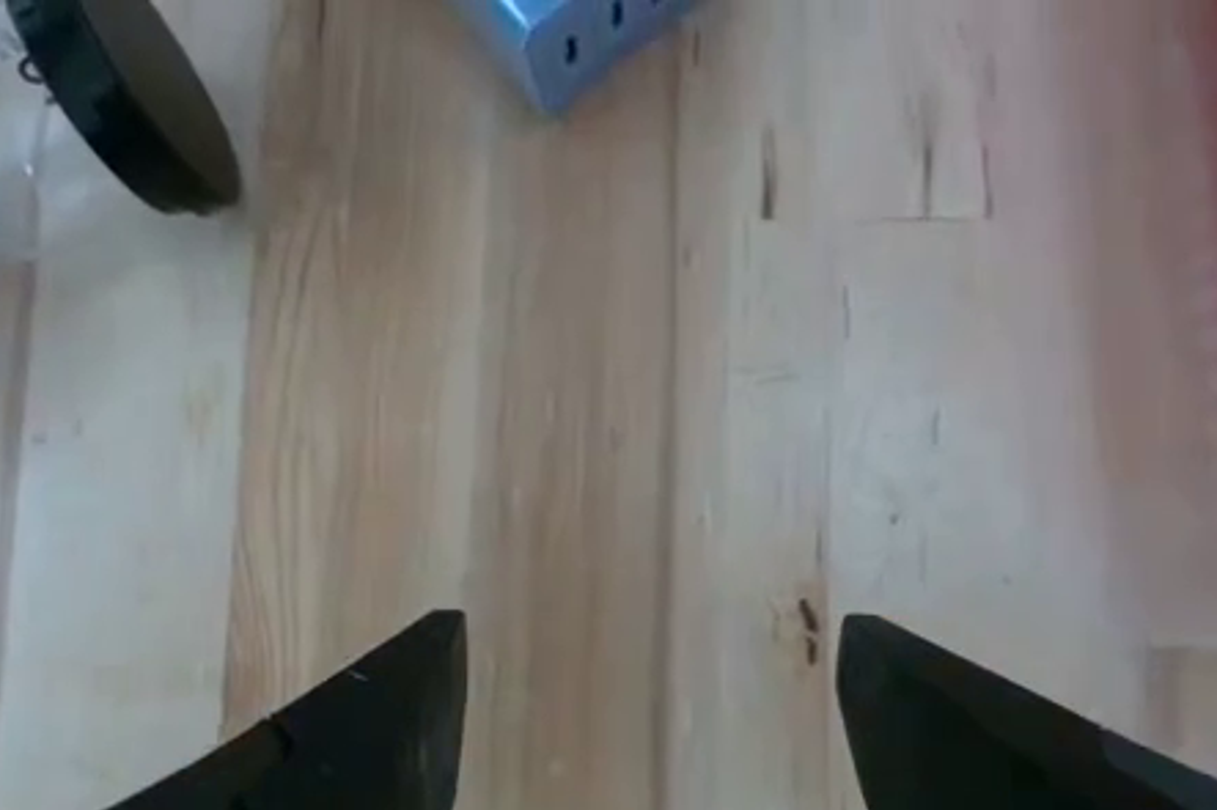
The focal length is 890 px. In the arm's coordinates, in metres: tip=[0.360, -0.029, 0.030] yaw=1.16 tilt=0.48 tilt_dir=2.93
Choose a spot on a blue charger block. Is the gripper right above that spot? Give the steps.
Blue charger block: pixel (559, 42)
Going straight down, the gripper lands at: (658, 632)
Error right in the picture ≈ -0.014 m
Error up in the picture ≈ 0.095 m
Picture right, in the arm's axes = (cos(yaw), sin(yaw)) = (cos(1.16), sin(1.16)) = (0.399, 0.917)
Picture up, in the arm's axes = (-sin(yaw), cos(yaw)) = (-0.917, 0.399)
Move = error right · picture right + error up · picture up = -0.014 · (0.399, 0.917) + 0.095 · (-0.917, 0.399) = (-0.093, 0.025) m
New position = tip + move = (0.360, -0.029) + (-0.093, 0.025) = (0.267, -0.004) m
Length of the move = √((-0.093)² + 0.025²) = 0.096 m
Lined up (within 0.02 m)? 0.096 ≥ 0.02, so no
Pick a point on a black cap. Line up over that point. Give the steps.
Black cap: pixel (108, 56)
Going straight down, the gripper lands at: (658, 632)
Error right in the picture ≈ -0.076 m
Error up in the picture ≈ 0.082 m
Picture right, in the arm's axes = (cos(yaw), sin(yaw)) = (cos(1.16), sin(1.16)) = (0.399, 0.917)
Picture up, in the arm's axes = (-sin(yaw), cos(yaw)) = (-0.917, 0.399)
Move = error right · picture right + error up · picture up = -0.076 · (0.399, 0.917) + 0.082 · (-0.917, 0.399) = (-0.106, -0.037) m
New position = tip + move = (0.360, -0.029) + (-0.106, -0.037) = (0.254, -0.066) m
Length of the move = √((-0.106)² + (-0.037)²) = 0.112 m
Lined up before the move (within 0.02 m)? 0.112 ≥ 0.02, so no
